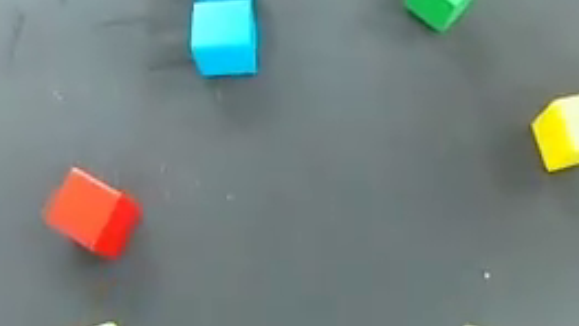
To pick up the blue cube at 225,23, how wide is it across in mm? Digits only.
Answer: 34
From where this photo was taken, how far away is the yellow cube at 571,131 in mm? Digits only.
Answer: 204
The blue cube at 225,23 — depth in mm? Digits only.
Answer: 227
